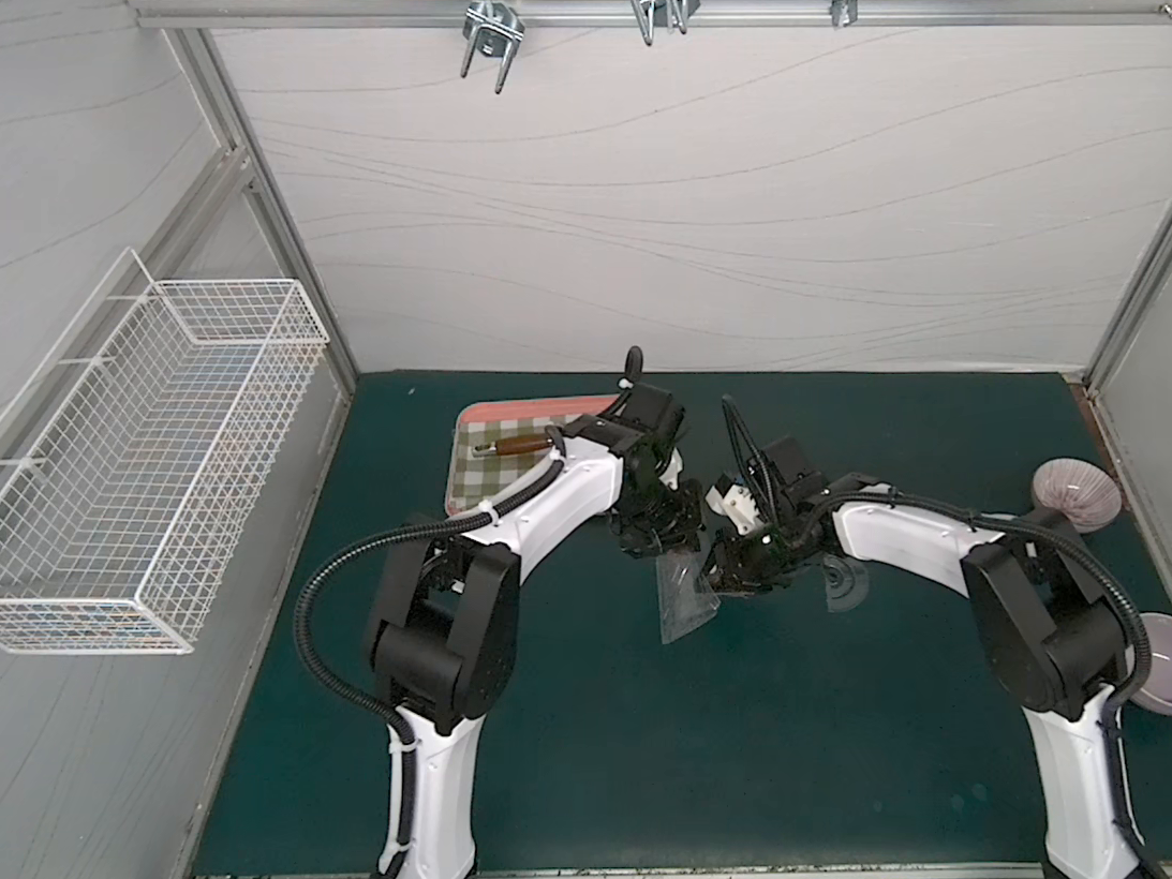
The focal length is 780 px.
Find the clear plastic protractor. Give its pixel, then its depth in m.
(846, 582), 1.012 m
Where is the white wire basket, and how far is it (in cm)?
(103, 503), 69.3 cm
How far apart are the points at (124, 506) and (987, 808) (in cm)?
89.5
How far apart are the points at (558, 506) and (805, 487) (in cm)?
30.4
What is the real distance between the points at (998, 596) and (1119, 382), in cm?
84.4
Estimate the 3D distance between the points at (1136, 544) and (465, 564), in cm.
90.6
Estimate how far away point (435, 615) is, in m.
0.564
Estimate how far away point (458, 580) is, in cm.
57.9
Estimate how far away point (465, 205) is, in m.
1.030
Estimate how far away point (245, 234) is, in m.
0.995
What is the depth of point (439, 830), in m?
0.607
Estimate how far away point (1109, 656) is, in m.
0.573
